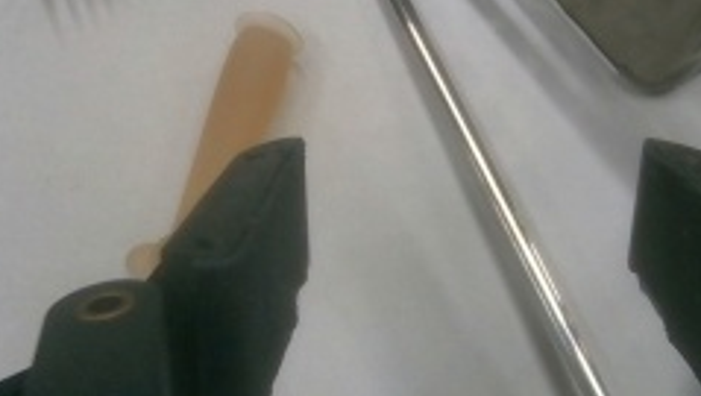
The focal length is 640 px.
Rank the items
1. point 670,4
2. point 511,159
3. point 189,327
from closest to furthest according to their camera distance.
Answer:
point 189,327 < point 670,4 < point 511,159

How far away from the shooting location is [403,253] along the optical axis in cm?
17.3

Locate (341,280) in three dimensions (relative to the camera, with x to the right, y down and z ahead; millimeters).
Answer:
(-2, 21, 171)

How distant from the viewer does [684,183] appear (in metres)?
0.082

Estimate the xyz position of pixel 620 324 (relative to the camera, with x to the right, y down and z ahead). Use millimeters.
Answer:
(70, 33, 162)

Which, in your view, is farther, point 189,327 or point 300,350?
point 300,350

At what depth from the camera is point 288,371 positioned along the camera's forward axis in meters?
0.163

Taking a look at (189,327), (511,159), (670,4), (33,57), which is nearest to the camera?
(189,327)

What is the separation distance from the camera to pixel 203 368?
0.242ft

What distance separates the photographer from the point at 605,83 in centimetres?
19.1

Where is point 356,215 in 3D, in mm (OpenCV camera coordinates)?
(2, 5, 178)

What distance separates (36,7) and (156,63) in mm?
47

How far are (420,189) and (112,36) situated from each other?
0.110m

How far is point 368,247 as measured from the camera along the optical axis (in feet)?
0.571

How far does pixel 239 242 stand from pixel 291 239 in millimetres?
18

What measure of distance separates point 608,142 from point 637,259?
3.71 inches

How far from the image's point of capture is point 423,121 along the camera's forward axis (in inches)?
7.43

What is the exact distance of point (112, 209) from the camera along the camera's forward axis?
7.18 inches

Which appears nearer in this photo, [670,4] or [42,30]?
[670,4]

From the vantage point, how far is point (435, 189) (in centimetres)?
18.0

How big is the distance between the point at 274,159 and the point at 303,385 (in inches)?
3.35

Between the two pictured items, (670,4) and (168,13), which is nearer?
(670,4)

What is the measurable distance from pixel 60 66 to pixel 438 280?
0.133 m
